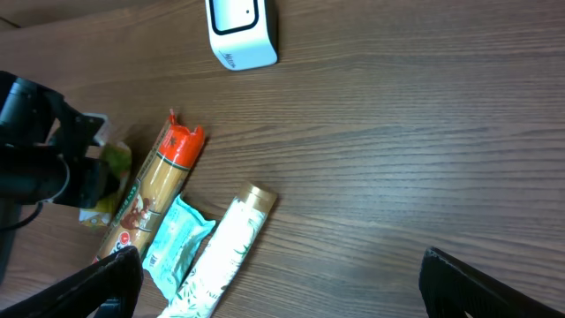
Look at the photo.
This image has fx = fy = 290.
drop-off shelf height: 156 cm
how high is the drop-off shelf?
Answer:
156 cm
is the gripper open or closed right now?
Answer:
it's open, with its two tips wide apart.
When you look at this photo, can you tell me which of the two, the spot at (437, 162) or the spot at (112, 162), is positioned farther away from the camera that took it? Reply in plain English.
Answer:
Of the spot at (437, 162) and the spot at (112, 162), the one farther from the camera is the spot at (112, 162).
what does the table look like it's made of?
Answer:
wood, or something wood-look
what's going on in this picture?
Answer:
a few packaged items, including a long one with a red top and a light blue packet, lie on a brown wood-grain table next to some black equipment, with a small white device near the top and dark gripper tips at the bottom corners.
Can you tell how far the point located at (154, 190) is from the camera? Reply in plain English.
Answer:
The range from the camera to the point located at (154, 190) is 38.6 cm.
